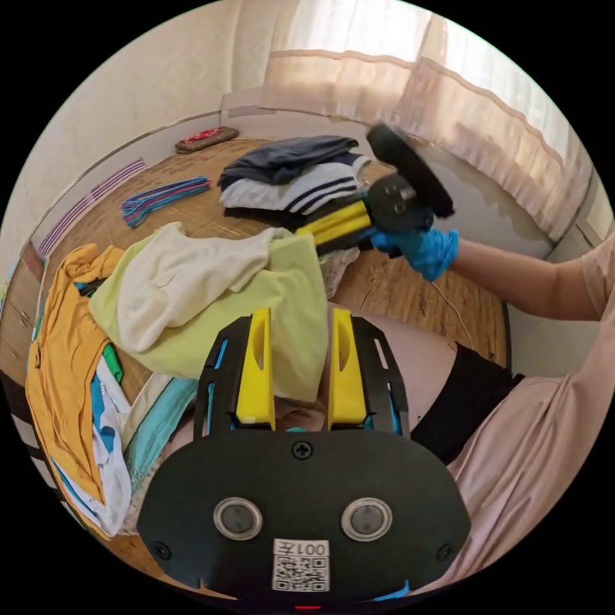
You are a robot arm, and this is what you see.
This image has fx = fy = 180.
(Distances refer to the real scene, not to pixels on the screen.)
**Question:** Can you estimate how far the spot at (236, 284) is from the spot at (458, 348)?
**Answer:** Around 31.9 cm.

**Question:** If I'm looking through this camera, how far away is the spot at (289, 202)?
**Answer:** About 32.4 cm from the camera.

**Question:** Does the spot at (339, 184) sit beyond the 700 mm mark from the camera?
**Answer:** Nope

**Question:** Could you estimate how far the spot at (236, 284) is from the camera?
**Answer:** The spot at (236, 284) sits about 23.5 cm away.

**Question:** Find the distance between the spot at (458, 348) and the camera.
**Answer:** 19.4 cm from the camera.

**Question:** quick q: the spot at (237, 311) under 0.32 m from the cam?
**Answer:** Yep

